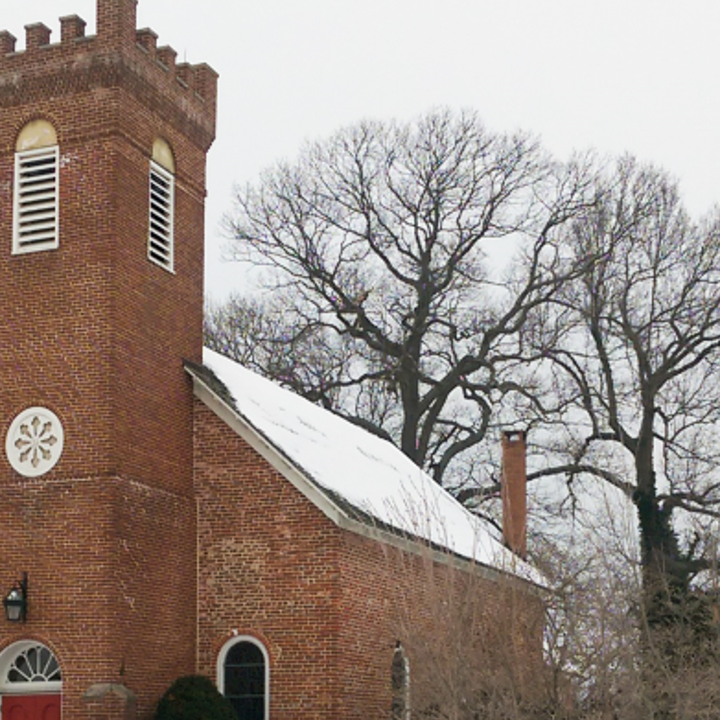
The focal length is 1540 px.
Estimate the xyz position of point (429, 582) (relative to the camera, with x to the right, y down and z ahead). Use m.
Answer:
(0.87, 2.76, 18.93)

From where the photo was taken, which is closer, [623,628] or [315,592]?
[623,628]

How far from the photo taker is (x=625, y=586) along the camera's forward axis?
19.9 metres

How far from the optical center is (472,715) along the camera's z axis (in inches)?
428

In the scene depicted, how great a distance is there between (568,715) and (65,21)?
16.2 meters

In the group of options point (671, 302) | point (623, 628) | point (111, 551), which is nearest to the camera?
point (623, 628)

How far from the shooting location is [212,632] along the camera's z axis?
24970 mm

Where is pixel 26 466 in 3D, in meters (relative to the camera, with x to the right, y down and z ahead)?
(-5.23, 1.67, 23.85)

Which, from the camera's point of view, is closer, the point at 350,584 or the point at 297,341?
the point at 350,584

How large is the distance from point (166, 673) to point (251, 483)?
340 centimetres

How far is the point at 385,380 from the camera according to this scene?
47.4 metres

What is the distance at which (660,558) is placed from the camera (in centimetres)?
3063

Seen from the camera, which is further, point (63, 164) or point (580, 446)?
point (580, 446)

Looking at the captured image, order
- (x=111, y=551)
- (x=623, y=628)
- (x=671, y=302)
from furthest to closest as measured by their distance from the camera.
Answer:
(x=671, y=302) → (x=111, y=551) → (x=623, y=628)

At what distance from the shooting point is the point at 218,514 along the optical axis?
2530 centimetres

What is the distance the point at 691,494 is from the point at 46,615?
22.3 meters

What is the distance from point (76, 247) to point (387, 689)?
9124mm

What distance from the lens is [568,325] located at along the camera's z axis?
146ft

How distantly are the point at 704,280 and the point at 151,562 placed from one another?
23050mm

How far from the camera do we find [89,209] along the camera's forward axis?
79.4ft

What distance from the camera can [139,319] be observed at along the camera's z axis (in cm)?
2457

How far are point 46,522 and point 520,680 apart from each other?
10.7 metres

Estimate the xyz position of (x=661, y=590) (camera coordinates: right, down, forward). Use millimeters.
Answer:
(4860, 3710, 24800)
